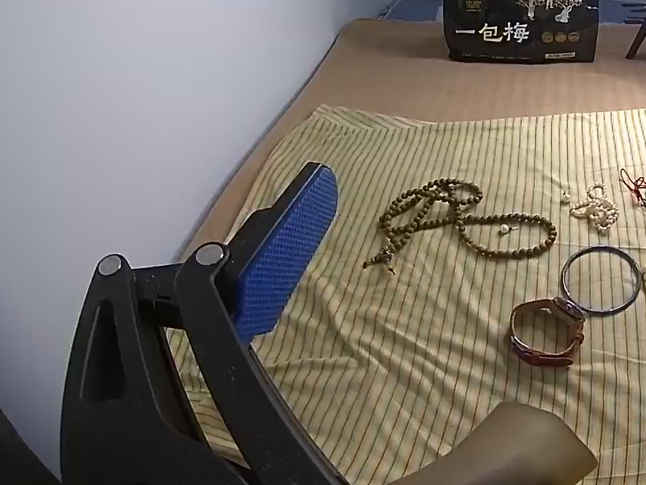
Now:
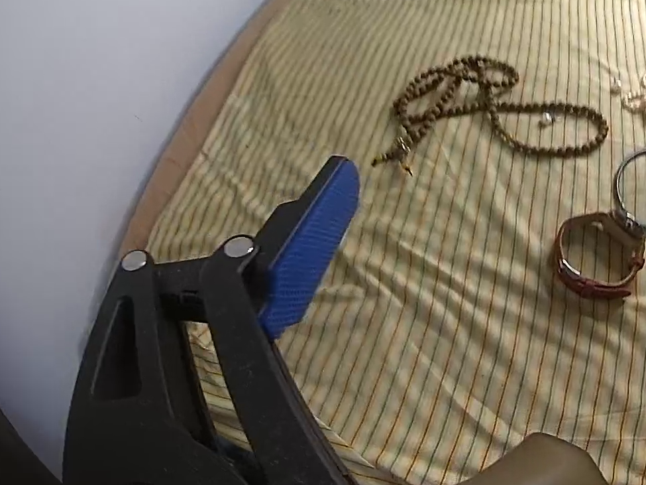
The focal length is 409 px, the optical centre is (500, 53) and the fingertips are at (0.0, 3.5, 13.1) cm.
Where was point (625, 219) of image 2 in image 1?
[566, 305]
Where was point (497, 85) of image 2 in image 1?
[464, 203]
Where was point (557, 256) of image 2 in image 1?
[510, 334]
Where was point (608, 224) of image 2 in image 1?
[553, 309]
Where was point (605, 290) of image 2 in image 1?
[550, 359]
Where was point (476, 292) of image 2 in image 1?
[446, 362]
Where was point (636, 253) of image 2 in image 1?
[577, 330]
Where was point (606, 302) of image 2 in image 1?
[553, 369]
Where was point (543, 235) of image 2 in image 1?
[500, 319]
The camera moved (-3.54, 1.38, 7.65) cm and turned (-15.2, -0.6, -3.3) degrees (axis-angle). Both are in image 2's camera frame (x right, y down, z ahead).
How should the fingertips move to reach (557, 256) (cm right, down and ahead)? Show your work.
Match in image 1: (510, 334)
Lens distortion: too large to triangulate
Depth by eye: about 23.0 cm
Right of the camera: about 3.5 cm
Down from the camera: about 12.6 cm
From the fingertips = (right, down, depth) - fingertips = (3.5, 12.6, 23.0) - (0.0, 3.5, 13.1) = (3.5, 9.1, 9.9) cm
Is that point where the fingertips would close? no
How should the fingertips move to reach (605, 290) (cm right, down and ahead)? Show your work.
Match in image 1: (550, 359)
Lens distortion: too large to triangulate
Depth by eye: about 20.8 cm
Right of the camera: about 6.3 cm
Down from the camera: about 14.2 cm
From the fingertips = (right, down, depth) - fingertips = (6.3, 14.2, 20.8) - (0.0, 3.5, 13.1) = (6.3, 10.7, 7.7) cm
Is that point where the fingertips would close? no
